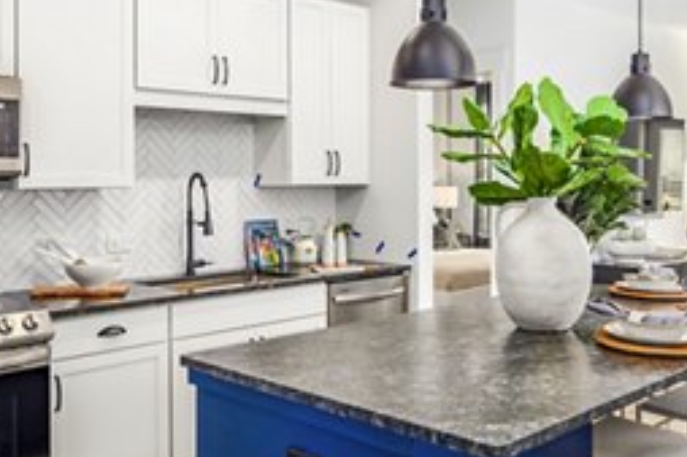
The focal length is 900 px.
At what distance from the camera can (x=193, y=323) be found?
4030 millimetres

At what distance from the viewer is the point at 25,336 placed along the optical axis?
3.33 meters

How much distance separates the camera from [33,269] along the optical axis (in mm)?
4177

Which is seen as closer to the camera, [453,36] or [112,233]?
[453,36]

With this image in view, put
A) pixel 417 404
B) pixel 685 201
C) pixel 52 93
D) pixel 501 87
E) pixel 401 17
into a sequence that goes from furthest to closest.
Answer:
1. pixel 685 201
2. pixel 501 87
3. pixel 401 17
4. pixel 52 93
5. pixel 417 404

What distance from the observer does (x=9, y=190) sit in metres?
4.04

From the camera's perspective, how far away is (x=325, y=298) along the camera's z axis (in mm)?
4639

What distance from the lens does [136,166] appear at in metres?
4.55

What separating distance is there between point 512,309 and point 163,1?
2401mm

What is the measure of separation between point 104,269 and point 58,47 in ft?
3.03

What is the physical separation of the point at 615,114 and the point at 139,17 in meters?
2.35

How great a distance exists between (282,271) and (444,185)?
3312 mm

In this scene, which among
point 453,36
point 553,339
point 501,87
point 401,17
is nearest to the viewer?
point 553,339

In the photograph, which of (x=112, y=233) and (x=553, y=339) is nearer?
(x=553, y=339)

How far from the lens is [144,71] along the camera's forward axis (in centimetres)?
419

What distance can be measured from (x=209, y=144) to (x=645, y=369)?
317 centimetres

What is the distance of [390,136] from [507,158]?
2.61m

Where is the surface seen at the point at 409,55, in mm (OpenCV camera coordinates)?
(223, -560, 3066)

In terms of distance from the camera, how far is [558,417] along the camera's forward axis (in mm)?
1702

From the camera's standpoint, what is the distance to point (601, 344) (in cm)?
244

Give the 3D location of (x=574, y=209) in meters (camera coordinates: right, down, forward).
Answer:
(0.72, -0.05, 2.81)

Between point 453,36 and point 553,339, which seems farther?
point 453,36

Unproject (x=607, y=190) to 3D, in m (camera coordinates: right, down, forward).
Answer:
(0.81, -0.11, 2.77)
